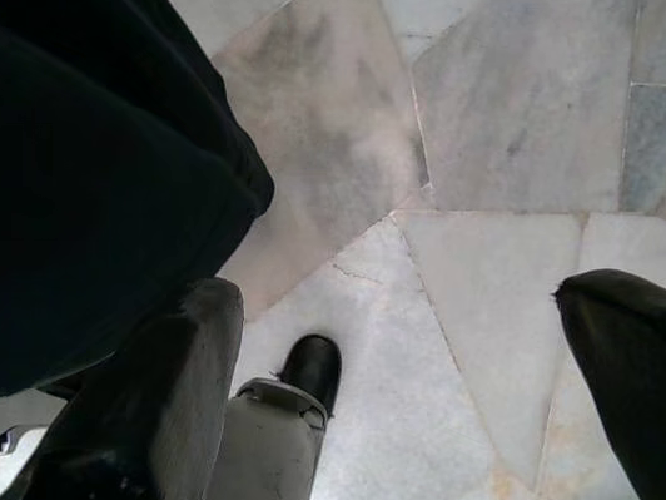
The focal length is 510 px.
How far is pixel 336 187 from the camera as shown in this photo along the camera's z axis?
2.084ft

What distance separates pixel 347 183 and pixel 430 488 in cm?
39.7

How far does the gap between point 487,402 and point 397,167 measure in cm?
31.7

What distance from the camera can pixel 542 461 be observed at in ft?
2.085

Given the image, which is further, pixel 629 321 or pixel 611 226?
pixel 611 226

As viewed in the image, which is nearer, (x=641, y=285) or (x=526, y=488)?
(x=641, y=285)

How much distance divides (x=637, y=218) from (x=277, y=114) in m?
0.479

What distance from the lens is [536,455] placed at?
24.99 inches

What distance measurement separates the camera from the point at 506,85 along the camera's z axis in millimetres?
641

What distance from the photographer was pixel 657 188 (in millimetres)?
644

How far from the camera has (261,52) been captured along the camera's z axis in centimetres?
63.3

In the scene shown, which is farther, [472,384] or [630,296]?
[472,384]

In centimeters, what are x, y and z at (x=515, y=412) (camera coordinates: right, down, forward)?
(22.8, 20.4, 63.5)

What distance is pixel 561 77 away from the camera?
643 millimetres

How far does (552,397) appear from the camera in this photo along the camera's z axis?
0.635 metres

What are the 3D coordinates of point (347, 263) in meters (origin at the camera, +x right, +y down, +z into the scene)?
(0.018, 0.017, 0.635)

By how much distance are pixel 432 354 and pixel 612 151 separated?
1.140 feet

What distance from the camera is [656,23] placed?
2.124 ft

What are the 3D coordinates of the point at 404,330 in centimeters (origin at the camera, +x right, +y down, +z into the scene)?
(9.0, 10.0, 63.5)

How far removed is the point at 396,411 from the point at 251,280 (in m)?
0.246

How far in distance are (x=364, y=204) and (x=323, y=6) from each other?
26.0cm
